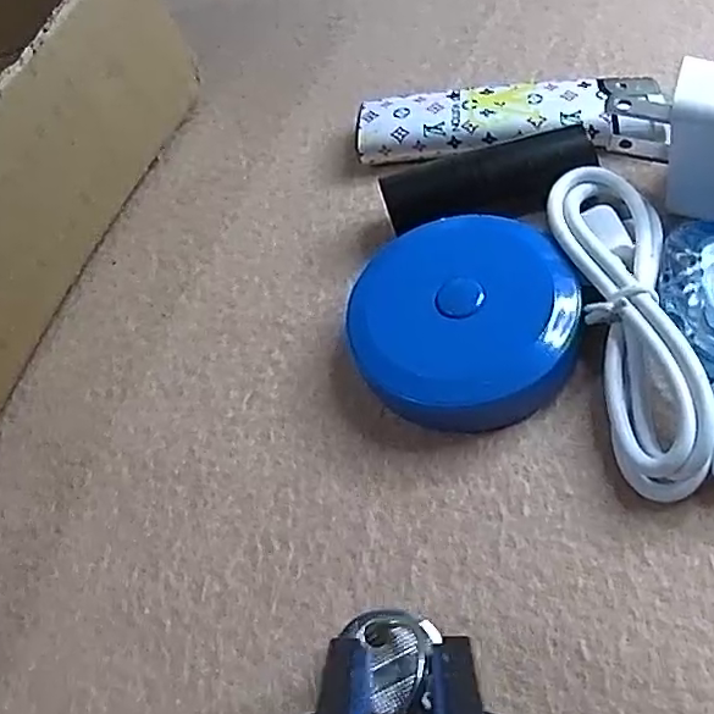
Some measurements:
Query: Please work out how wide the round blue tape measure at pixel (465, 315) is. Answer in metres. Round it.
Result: 0.05 m.
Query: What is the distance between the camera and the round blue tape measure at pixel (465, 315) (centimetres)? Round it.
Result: 15 cm.
